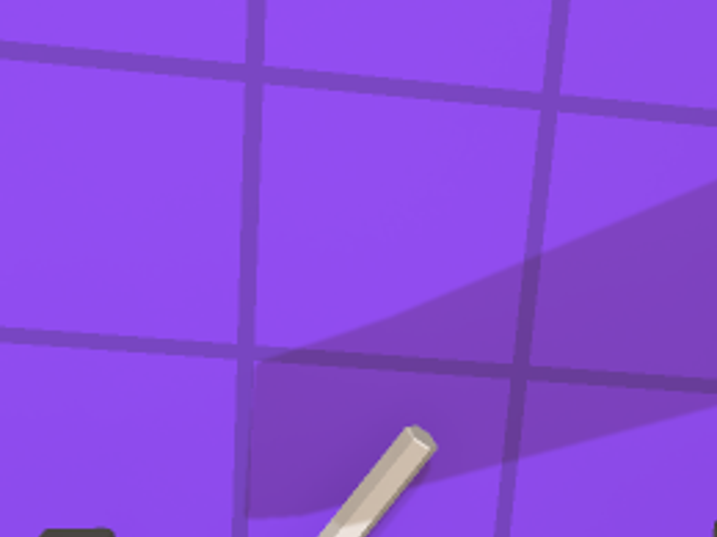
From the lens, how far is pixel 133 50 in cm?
11.0

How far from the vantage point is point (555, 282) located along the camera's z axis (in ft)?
0.369

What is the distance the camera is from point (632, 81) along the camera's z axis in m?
0.105

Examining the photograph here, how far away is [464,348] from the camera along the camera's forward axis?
11.6 centimetres

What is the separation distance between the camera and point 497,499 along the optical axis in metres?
0.121

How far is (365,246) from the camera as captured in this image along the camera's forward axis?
11.3cm

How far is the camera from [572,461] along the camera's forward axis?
11.8 cm

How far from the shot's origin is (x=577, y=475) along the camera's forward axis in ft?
0.390

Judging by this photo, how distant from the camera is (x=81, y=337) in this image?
0.119 m
